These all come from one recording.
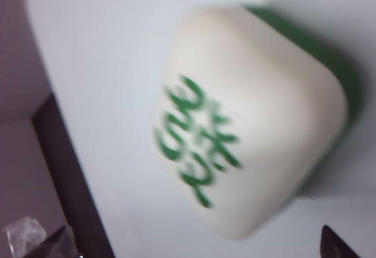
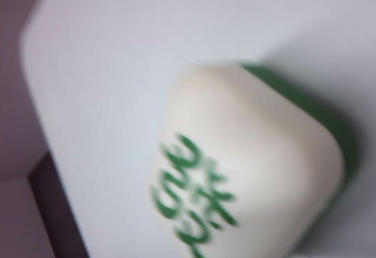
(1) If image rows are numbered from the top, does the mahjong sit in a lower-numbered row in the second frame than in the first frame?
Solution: no
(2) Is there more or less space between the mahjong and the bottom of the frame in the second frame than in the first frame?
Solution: less
